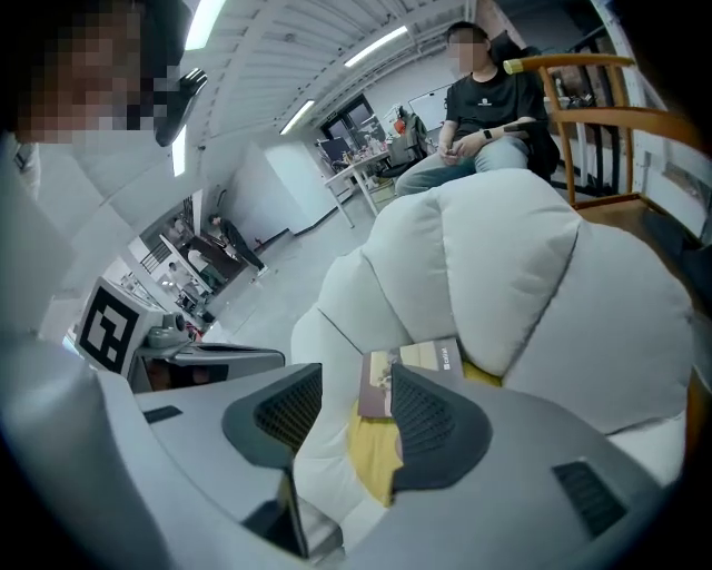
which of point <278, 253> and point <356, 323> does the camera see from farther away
point <278, 253>
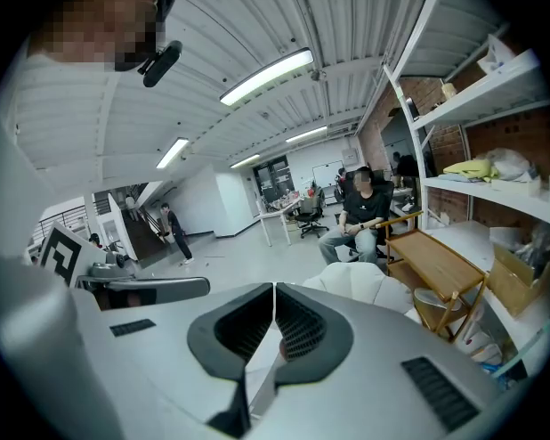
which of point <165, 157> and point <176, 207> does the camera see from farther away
point <176, 207>
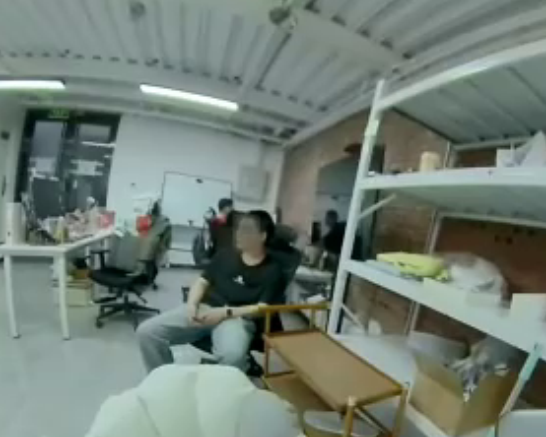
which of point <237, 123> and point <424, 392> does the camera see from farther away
point <237, 123>
